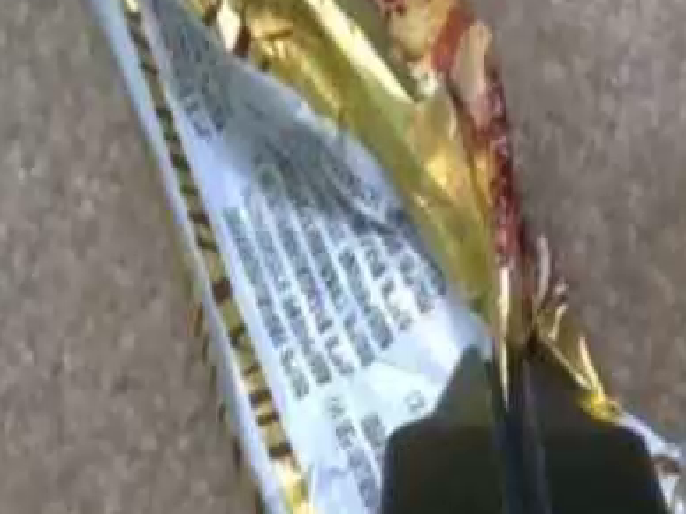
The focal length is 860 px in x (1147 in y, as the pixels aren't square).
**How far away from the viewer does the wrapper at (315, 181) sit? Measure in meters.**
0.146 meters

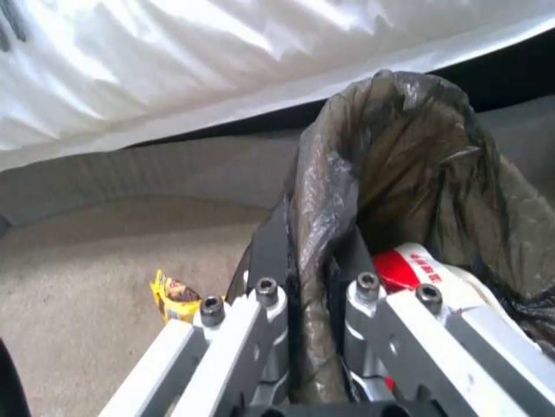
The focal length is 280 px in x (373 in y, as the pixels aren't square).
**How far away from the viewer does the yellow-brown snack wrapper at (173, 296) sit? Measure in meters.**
0.618 meters

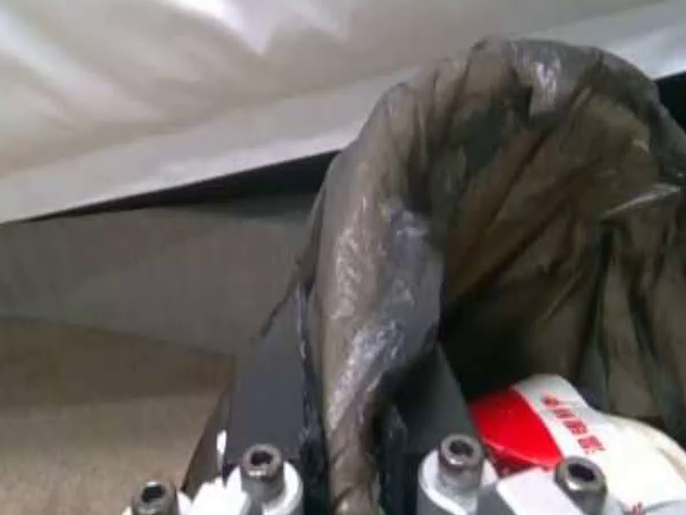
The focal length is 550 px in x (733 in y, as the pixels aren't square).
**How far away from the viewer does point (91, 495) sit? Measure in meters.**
0.582 meters

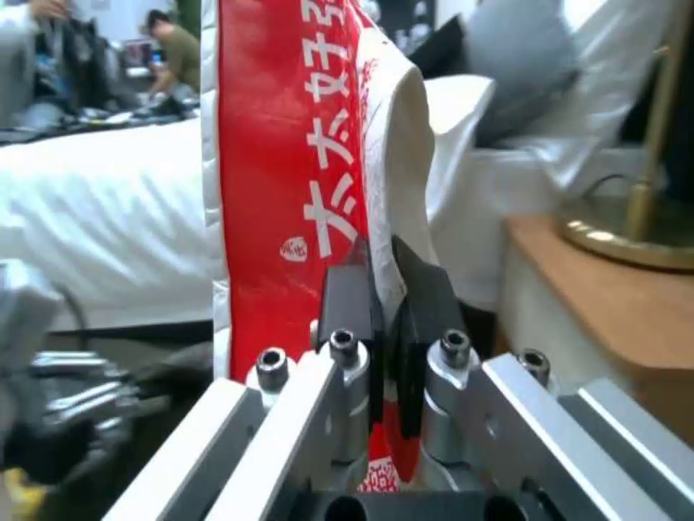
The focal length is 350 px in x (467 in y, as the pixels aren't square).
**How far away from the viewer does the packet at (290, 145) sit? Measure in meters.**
0.171 meters

